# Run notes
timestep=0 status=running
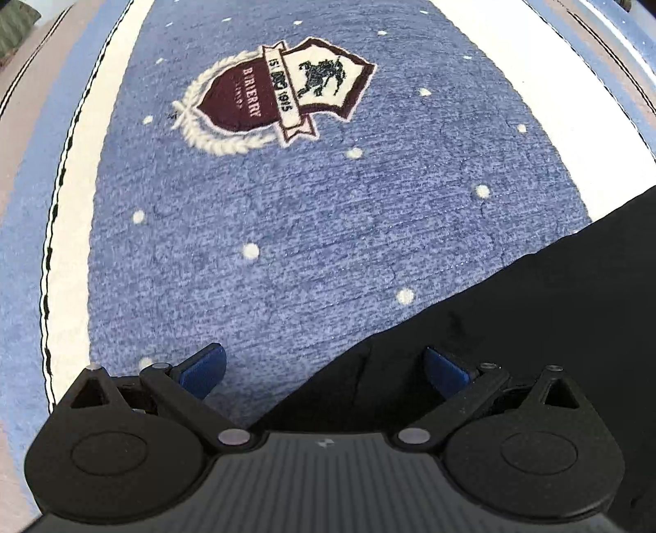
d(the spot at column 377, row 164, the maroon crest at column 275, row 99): 3.6 inches
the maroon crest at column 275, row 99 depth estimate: 7.7 inches
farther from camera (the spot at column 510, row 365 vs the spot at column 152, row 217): the spot at column 152, row 217
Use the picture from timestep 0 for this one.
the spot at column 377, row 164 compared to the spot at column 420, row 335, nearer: the spot at column 420, row 335
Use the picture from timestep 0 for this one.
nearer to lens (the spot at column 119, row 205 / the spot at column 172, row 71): the spot at column 119, row 205
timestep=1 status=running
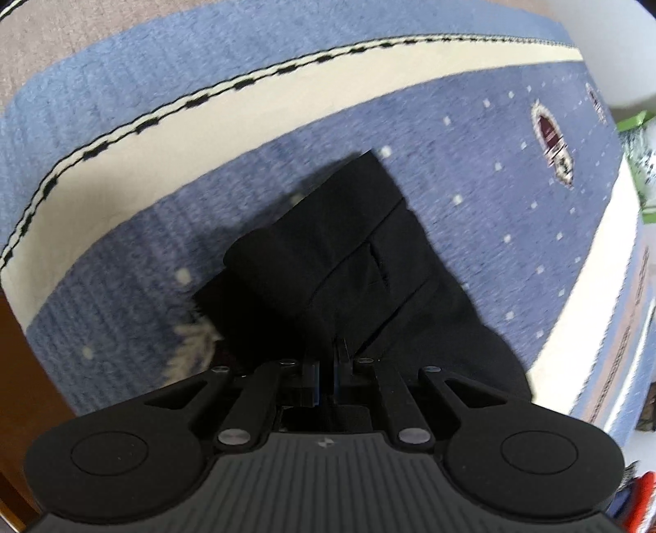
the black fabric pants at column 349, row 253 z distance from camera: 7.9 inches
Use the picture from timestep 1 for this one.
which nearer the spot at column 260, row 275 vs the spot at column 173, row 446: the spot at column 173, row 446
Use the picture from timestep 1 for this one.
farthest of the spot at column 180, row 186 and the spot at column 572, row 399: the spot at column 572, row 399
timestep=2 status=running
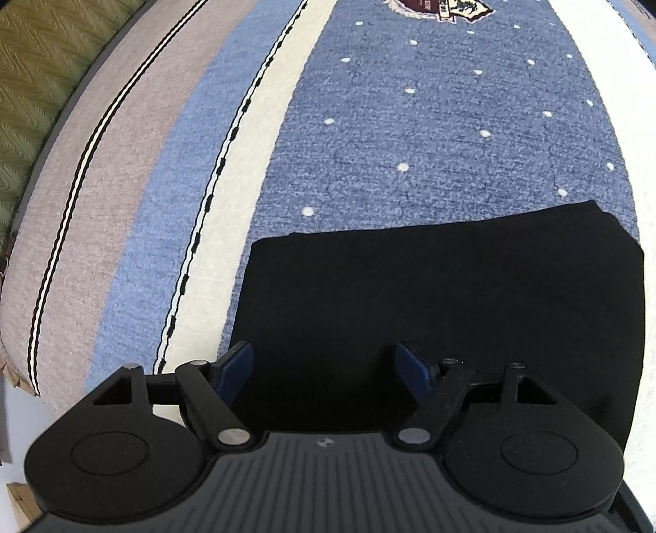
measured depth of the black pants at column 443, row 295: 6.6 inches
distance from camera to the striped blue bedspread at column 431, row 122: 9.6 inches
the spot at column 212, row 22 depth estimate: 15.3 inches
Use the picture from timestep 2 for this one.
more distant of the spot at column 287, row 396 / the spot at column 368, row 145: the spot at column 368, row 145
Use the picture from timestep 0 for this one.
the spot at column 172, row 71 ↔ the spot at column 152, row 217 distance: 6.3 inches
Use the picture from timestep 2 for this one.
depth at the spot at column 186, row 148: 11.9 inches
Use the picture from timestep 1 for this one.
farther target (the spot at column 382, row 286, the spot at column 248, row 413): the spot at column 382, row 286
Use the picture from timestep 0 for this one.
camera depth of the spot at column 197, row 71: 8.4 inches
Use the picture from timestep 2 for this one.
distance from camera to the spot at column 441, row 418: 2.5 inches
